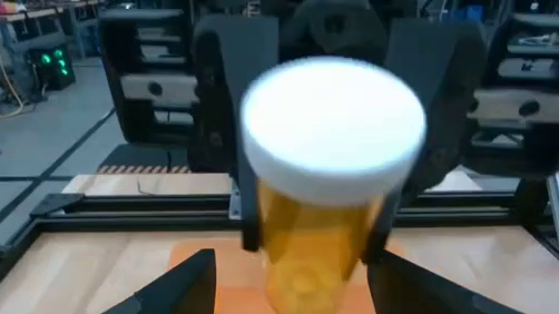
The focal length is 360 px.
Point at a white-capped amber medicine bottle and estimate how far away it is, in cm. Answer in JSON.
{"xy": [333, 121], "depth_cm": 5.0}
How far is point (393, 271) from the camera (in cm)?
9.0
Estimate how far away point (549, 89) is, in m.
0.124
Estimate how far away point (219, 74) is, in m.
0.125
